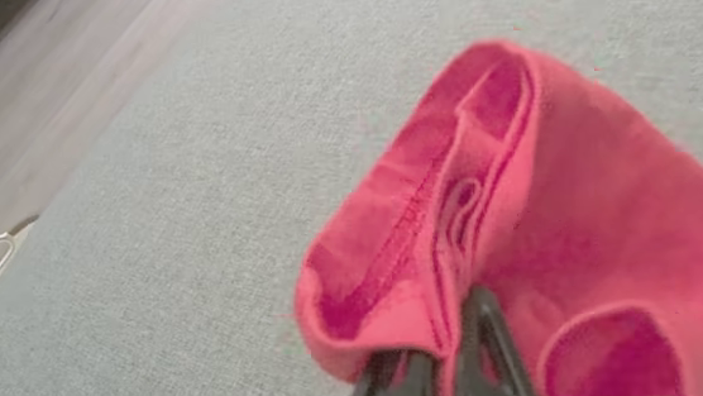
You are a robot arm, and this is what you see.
sensor-to-surface at x=125, y=65 distance (meters): 1.450
dist the surface at x=62, y=5 to the surface at x=185, y=219 (meters): 1.749
line length the surface at x=125, y=65 to the surface at x=189, y=119 (meters): 1.123
distance from camera to the surface at x=210, y=137 (meters): 0.389
